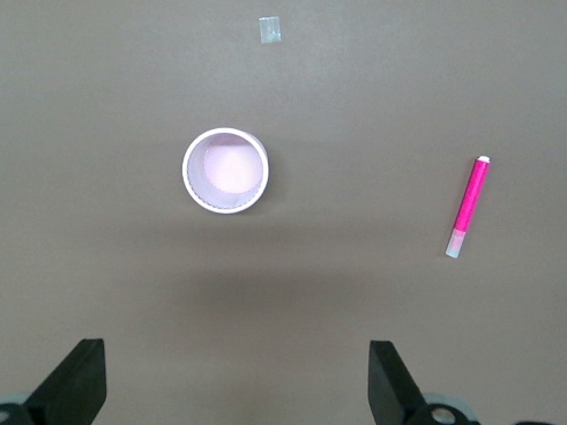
Along the tool axis, the small pale scrap located at x=269, y=23 sits beyond the tool tip by 0.39 m.
To center the small pale scrap located at x=269, y=23 on the tool axis, the gripper moves 0.01 m right and 0.22 m up.
